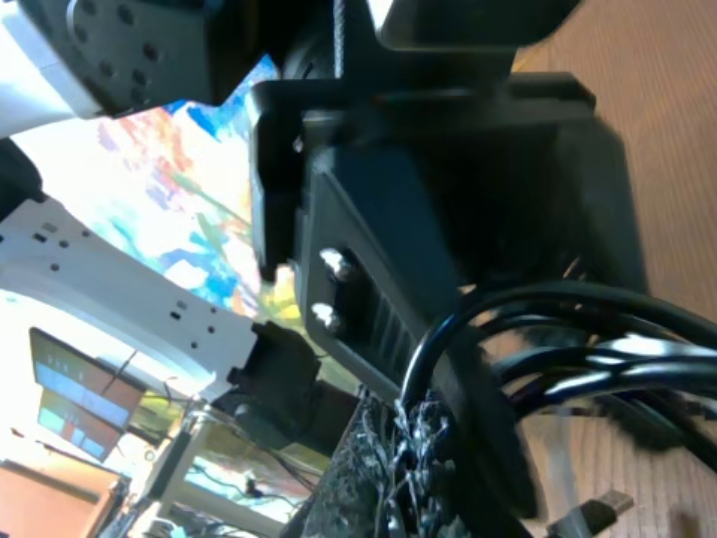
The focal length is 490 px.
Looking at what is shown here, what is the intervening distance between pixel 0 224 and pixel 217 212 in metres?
0.829

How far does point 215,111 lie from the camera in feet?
3.151

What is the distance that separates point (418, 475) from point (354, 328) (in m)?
0.058

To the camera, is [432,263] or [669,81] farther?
[669,81]

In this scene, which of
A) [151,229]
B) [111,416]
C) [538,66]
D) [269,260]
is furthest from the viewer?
[111,416]

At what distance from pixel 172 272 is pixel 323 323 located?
1.344 meters

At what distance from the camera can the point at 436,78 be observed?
13.0 cm

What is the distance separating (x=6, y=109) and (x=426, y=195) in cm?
20.5

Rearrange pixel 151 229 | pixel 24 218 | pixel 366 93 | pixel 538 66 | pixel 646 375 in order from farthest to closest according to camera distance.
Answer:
pixel 151 229 → pixel 538 66 → pixel 24 218 → pixel 366 93 → pixel 646 375

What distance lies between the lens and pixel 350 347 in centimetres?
12.4

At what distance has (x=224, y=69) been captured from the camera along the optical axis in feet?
0.595

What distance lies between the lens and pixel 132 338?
381mm

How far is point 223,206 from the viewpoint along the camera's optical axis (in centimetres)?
114.6

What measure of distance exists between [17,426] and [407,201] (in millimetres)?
3021

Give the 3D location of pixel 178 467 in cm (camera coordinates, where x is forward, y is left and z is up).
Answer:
(142.6, 51.5, -57.0)

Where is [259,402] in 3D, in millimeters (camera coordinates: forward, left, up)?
(414, 83, -112)

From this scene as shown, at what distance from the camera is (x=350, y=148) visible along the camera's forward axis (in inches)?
4.25

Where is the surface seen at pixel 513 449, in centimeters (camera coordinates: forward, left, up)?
(9.1, -3.0, -3.5)

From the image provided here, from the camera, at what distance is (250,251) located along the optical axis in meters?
1.237

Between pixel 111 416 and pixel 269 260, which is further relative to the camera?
pixel 111 416

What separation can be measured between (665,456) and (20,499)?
3.802m

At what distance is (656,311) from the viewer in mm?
99

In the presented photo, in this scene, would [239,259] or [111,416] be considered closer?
[239,259]
